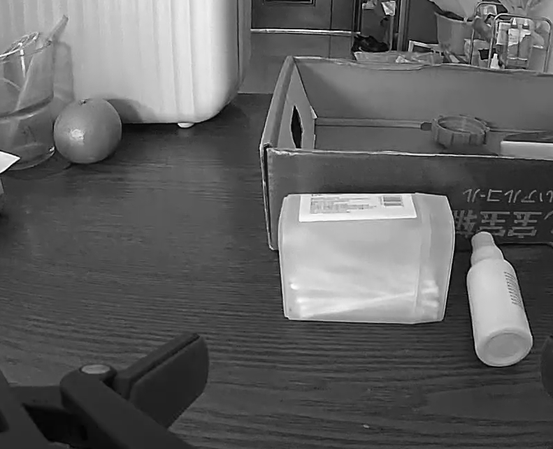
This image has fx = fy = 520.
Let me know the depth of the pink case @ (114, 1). 17.2 inches
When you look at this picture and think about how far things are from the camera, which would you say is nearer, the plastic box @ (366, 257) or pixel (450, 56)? The plastic box @ (366, 257)
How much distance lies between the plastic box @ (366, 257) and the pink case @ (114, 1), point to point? 13.9 inches
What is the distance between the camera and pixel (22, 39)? 17.8 inches
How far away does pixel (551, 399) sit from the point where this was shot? 8.3 inches
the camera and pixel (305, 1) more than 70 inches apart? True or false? True
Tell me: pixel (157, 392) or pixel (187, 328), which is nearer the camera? Pixel (157, 392)
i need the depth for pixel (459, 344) 9.9 inches
